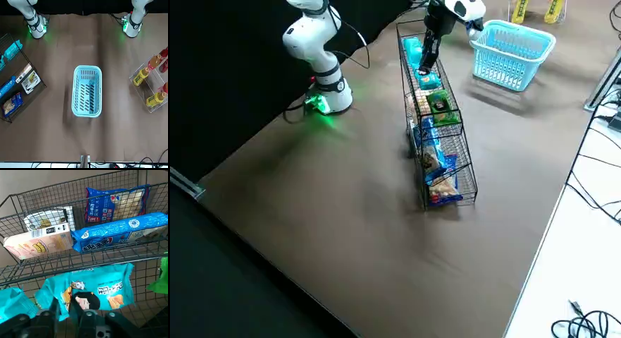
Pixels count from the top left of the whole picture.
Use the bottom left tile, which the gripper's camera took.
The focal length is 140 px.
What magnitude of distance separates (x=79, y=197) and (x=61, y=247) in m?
0.205

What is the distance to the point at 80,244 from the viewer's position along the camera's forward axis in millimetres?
316

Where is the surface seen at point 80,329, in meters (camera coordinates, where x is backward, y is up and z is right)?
(-0.082, -0.046, -0.002)

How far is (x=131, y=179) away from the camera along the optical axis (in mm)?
435

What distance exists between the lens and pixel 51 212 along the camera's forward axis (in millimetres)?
411

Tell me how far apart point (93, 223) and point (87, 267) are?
356mm

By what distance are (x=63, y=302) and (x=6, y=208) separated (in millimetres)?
446

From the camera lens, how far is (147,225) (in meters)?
0.297

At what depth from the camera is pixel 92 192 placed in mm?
397

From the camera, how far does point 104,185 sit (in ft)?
1.435

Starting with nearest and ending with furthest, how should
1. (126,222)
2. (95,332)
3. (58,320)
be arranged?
(95,332)
(58,320)
(126,222)

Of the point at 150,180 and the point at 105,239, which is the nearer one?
the point at 105,239

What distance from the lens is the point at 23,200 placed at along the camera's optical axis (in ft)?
1.425

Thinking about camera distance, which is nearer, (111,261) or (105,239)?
(111,261)

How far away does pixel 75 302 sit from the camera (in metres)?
0.129

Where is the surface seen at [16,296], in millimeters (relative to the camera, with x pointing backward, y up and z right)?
(-154, -50, -80)

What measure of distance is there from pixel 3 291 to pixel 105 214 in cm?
36.2
